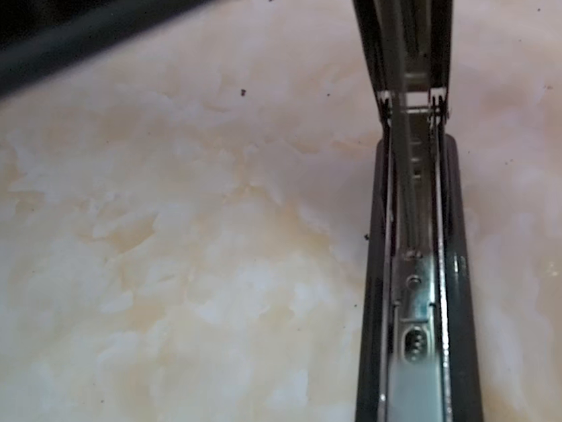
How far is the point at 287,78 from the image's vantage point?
0.24m

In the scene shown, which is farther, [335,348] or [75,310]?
[75,310]

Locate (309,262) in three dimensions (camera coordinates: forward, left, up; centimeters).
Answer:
(16.7, -1.2, -1.8)

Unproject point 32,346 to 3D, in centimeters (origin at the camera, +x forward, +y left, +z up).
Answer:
(19.0, 8.4, -4.6)

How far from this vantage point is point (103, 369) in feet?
0.56

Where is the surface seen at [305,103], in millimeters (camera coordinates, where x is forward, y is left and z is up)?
(222, -14, 46)

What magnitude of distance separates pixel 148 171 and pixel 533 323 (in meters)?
0.17

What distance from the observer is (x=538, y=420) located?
4.18 inches

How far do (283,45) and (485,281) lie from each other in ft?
0.56

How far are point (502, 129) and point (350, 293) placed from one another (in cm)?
9.0

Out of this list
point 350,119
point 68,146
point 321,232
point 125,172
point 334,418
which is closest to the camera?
point 334,418

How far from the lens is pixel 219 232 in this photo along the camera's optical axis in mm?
191

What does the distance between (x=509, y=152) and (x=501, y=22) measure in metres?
0.08

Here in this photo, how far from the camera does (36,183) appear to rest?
0.816ft

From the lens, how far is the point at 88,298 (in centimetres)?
19.4

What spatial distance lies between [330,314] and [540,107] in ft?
0.39

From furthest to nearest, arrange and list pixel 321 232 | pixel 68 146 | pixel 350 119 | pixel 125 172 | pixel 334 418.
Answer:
pixel 68 146 → pixel 125 172 → pixel 350 119 → pixel 321 232 → pixel 334 418

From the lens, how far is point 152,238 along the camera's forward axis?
20.2 cm

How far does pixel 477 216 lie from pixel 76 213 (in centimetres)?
17.0

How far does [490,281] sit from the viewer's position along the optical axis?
13.5cm

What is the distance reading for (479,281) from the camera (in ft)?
0.45

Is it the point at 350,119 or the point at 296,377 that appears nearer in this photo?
the point at 296,377

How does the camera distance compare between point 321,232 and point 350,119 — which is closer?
point 321,232
